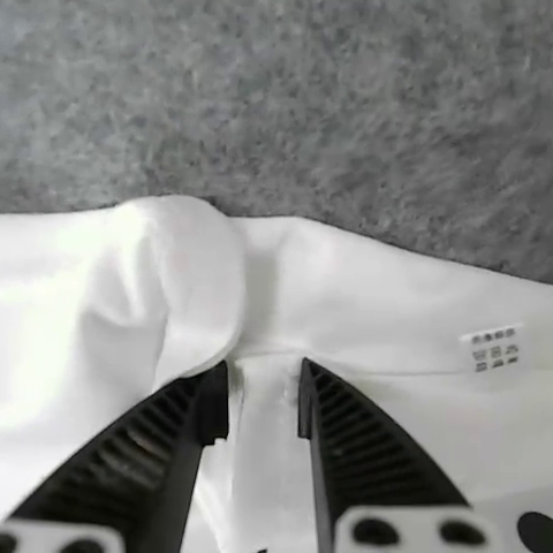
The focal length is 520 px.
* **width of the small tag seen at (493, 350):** 1 centimeter
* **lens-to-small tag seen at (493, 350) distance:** 12 centimeters
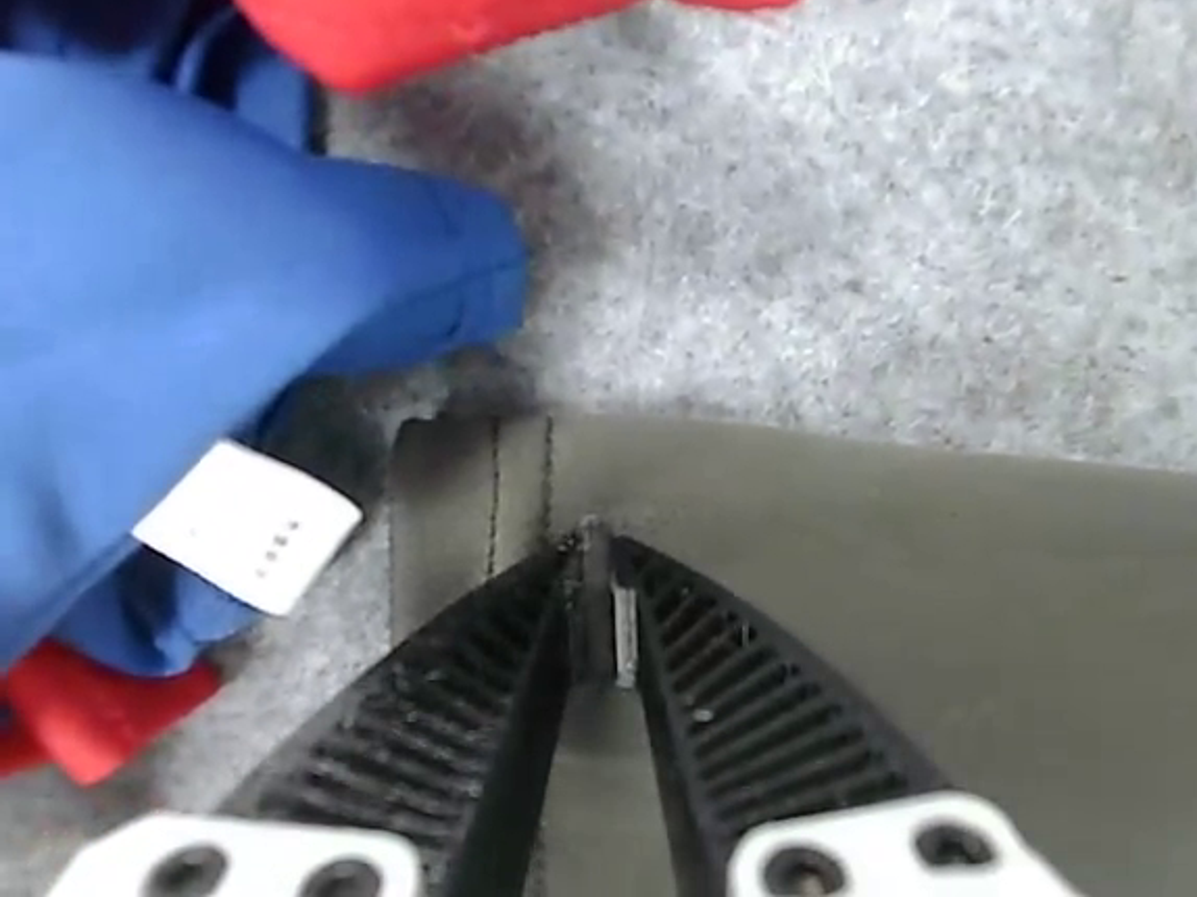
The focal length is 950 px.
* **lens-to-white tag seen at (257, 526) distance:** 9 centimeters
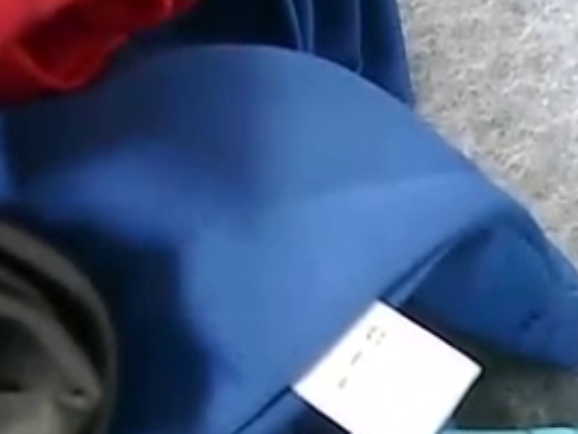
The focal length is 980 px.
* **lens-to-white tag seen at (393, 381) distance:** 11 centimeters
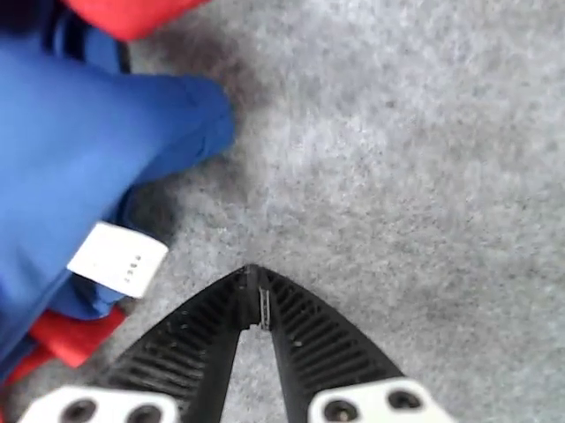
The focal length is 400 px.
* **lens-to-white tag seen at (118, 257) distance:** 8 centimeters
